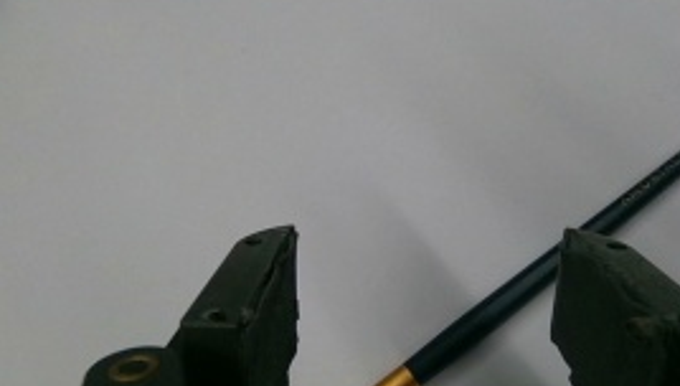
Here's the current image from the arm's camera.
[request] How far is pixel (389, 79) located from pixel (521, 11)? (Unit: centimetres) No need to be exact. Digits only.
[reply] 5
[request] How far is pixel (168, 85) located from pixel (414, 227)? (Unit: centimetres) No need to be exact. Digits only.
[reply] 12
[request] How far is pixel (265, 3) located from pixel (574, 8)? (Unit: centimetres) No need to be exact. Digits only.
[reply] 11
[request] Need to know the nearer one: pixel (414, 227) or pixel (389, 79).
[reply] pixel (414, 227)
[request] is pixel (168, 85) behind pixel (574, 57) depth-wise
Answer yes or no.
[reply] Yes.
